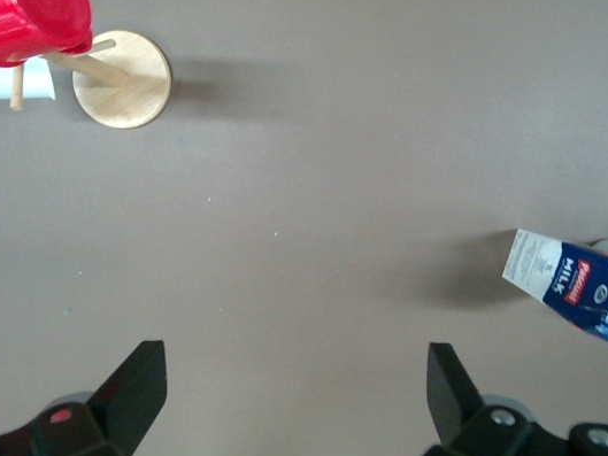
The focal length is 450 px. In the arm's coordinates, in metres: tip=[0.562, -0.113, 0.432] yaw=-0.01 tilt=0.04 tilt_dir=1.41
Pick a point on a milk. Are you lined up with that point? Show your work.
Milk: at (586, 286)
Spot straight below the gripper: (315, 232)
Error right in the image ~ 0.269 m
Error up in the image ~ -0.040 m
Image right, in the arm's axes = (cos(yaw), sin(yaw)) = (cos(-0.01), sin(-0.01)) = (1.000, -0.010)
Image up, in the arm's axes = (-sin(yaw), cos(yaw)) = (0.010, 1.000)
Move = error right * image right + error up * image up = 0.269 * (1.000, -0.010) + (-0.040) * (0.010, 1.000) = (0.269, -0.043) m
Target = tip + move = (0.562, -0.113) + (0.269, -0.043) = (0.831, -0.156) m
Length of the move = sqrt(0.269**2 + (-0.043)**2) = 0.272 m
Lined up (within 0.02 m)? 0.272 >= 0.02, so no
